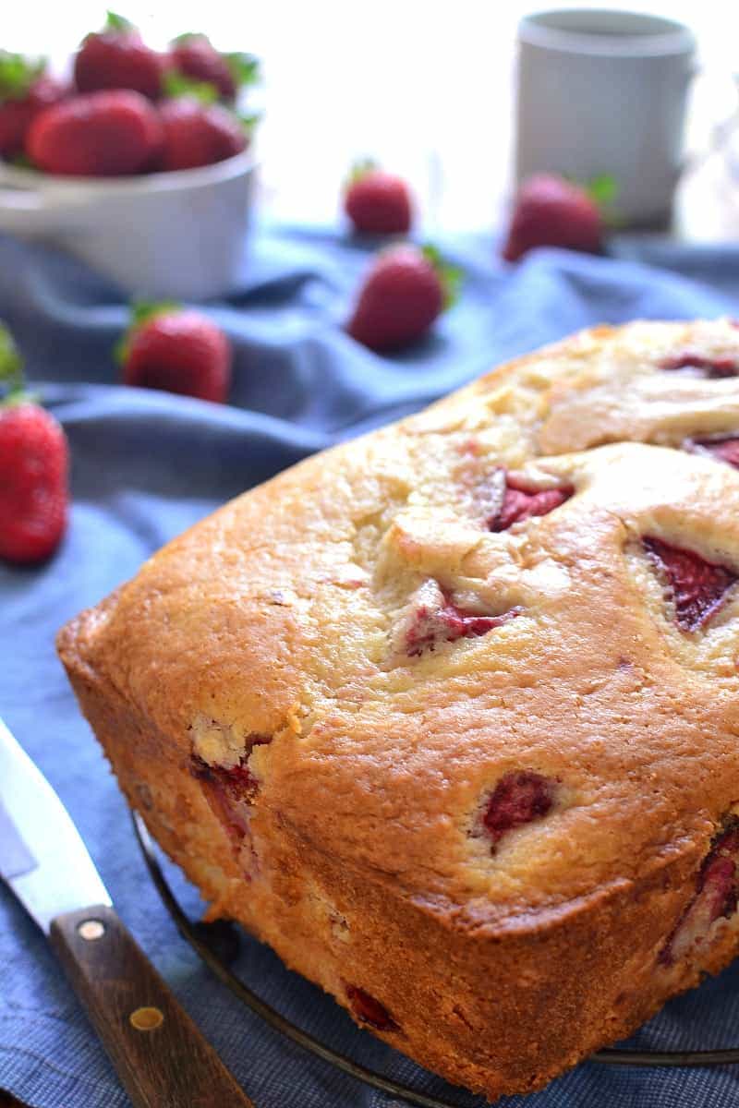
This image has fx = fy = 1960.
The span of the strawberry in bowl at [118, 61] from edge to edge is 28 mm.
The span of the whole strawberry at [95, 135] from edge to edge is 27 mm.
The object referred to as the whole strawberry at [95, 135] is roughly 43 mm long.
